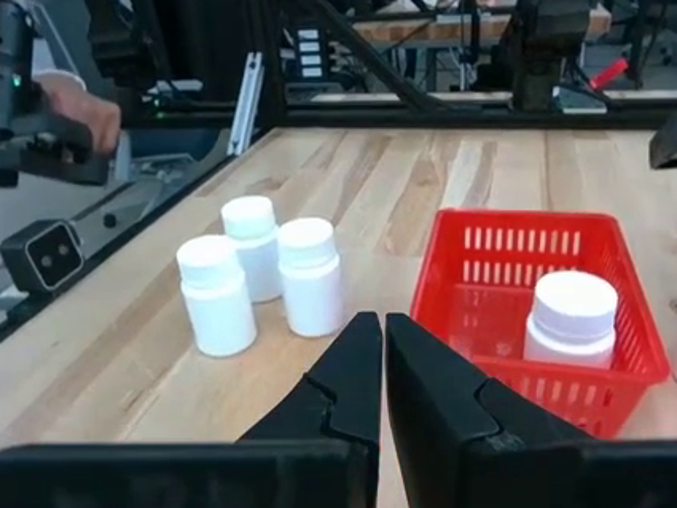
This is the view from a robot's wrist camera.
farthest of point <505, 344> and point <383, 252>	Point <383, 252>.
camera-to-point <432, 247> distance	0.318 m.
camera range to point <204, 198>	0.565 m.
point <450, 468> distance from point <483, 261>	0.310 m.
